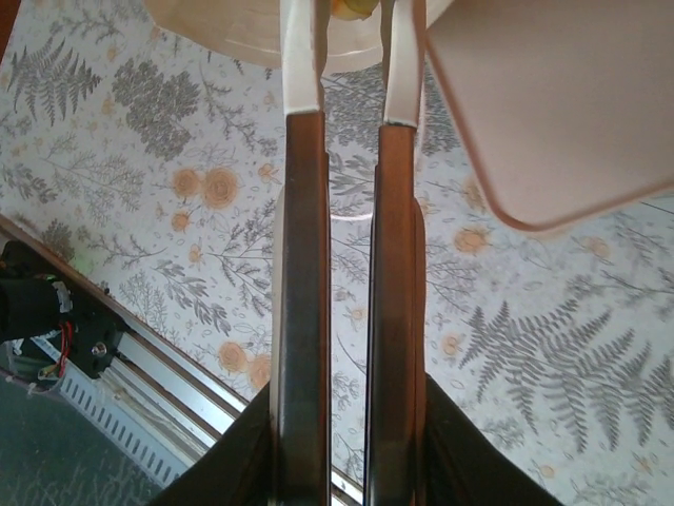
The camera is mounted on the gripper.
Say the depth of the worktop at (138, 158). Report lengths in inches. 16.8 inches
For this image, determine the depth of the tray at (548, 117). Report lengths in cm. 28.9 centimeters
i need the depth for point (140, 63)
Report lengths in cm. 42.9 centimeters
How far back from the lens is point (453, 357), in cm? 31.2 centimeters
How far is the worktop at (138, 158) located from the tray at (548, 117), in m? 0.384 meters
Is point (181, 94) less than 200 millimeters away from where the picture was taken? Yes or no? No
